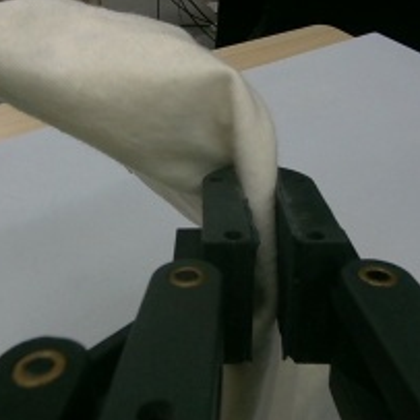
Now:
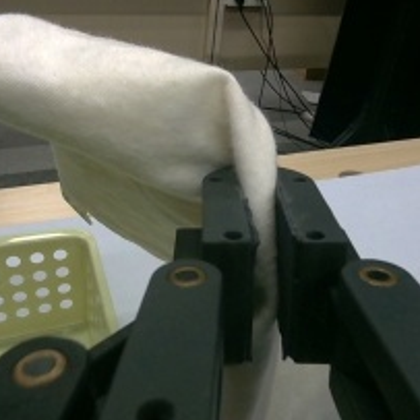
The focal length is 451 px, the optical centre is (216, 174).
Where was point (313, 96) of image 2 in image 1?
[214, 5]
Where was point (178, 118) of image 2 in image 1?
moved
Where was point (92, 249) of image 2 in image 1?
out of view
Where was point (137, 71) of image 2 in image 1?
moved
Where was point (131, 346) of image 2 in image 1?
on the gripper
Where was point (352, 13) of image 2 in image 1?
out of view
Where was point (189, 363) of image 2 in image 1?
on the gripper
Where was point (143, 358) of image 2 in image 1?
on the gripper
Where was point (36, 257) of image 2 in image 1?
out of view
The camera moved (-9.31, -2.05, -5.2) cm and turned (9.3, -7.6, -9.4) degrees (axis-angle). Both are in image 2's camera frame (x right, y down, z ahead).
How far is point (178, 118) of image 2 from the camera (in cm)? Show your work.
In image 1: it moved, so can't triangulate
Depth by eye: about 11.3 cm
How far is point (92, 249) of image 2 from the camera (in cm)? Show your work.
In image 1: out of view, so can't triangulate
Depth by eye: about 29.6 cm
